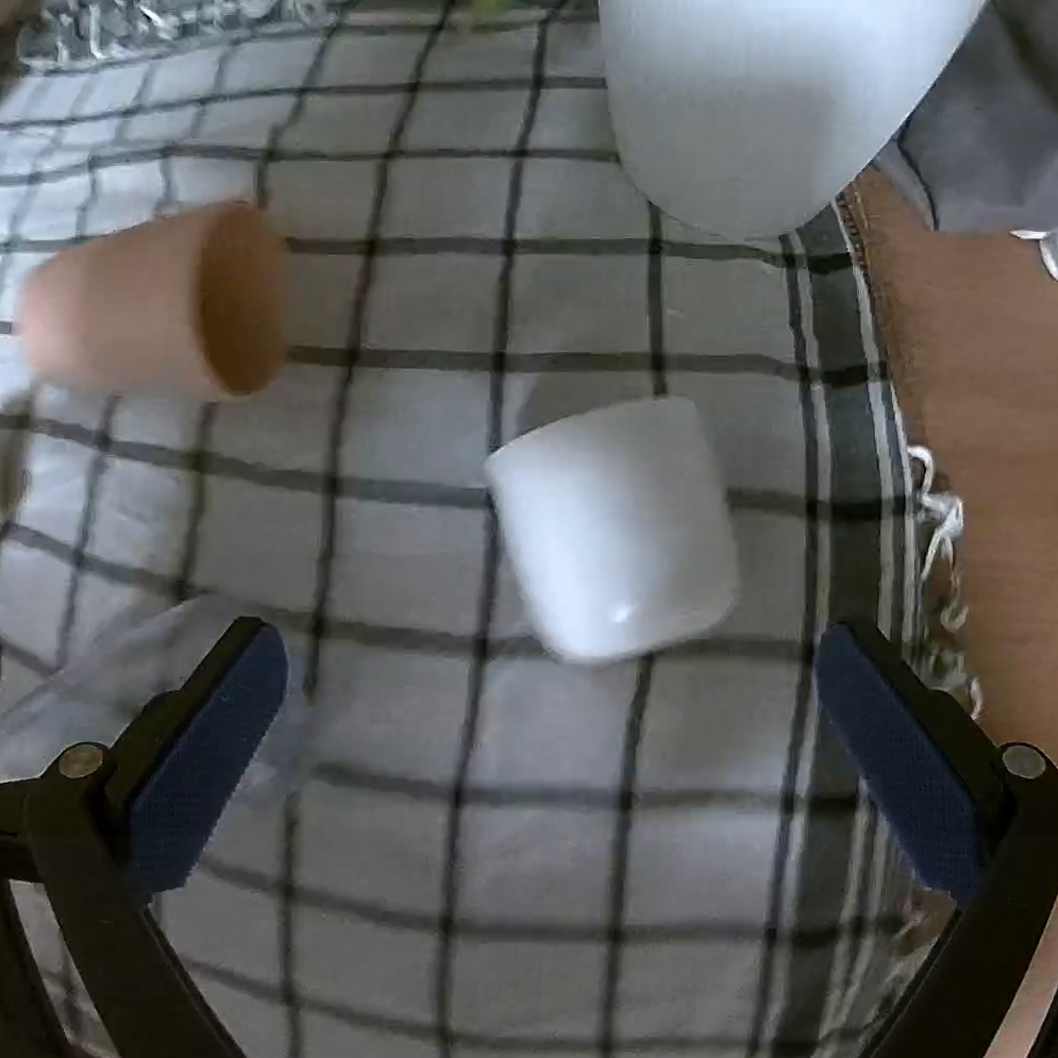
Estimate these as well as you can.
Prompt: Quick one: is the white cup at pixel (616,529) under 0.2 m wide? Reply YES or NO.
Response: YES

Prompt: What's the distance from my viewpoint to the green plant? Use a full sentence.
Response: In this image, the depth of the green plant is roughly 0.166 m.

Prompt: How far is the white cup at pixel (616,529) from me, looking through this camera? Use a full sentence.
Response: The camera's distance to the white cup at pixel (616,529) comes out to 0.171 m.

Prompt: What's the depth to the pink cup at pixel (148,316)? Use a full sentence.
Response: The estimated depth of the pink cup at pixel (148,316) from the camera is 0.189 m.

